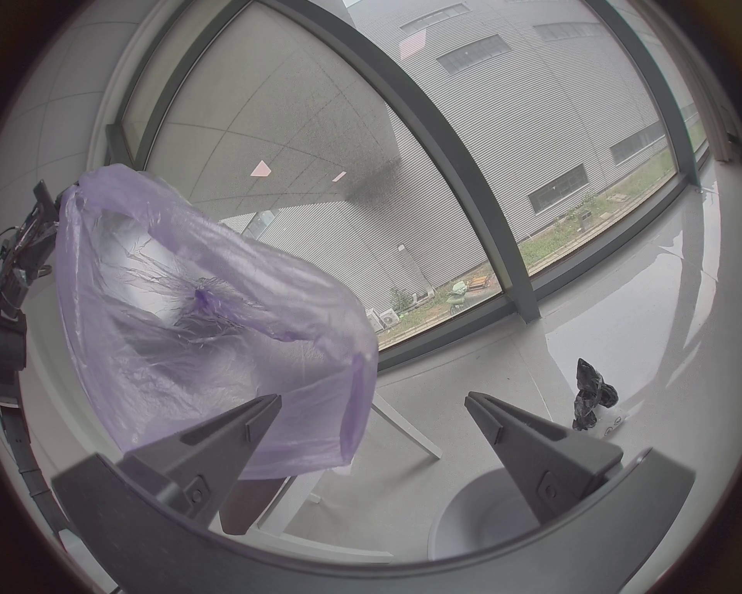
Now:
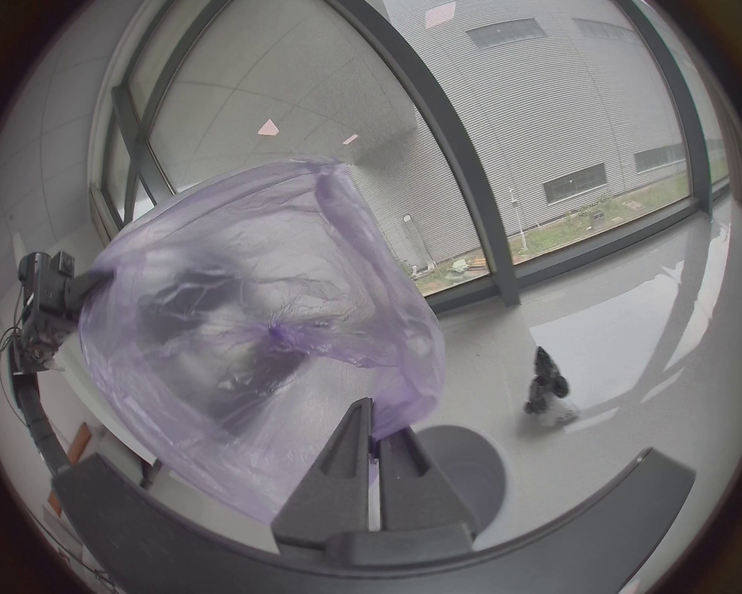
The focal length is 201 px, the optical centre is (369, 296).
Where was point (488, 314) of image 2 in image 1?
[510, 333]
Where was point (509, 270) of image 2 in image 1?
[525, 283]
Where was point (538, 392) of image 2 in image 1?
[585, 406]
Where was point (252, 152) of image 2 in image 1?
[247, 190]
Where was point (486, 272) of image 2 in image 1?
[496, 289]
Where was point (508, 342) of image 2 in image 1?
[538, 359]
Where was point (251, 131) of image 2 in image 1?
[244, 173]
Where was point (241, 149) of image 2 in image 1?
[235, 187]
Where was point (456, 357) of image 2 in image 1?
[485, 385]
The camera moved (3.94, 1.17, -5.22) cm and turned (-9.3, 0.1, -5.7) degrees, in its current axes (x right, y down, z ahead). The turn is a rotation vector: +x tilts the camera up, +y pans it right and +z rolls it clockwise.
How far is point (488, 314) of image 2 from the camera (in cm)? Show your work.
In image 1: (510, 333)
Lens distortion: too large to triangulate
Depth by eye ≈ 68.8 cm
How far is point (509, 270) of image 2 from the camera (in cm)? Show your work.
In image 1: (525, 283)
Lens distortion: too large to triangulate
Depth by eye ≈ 57.9 cm
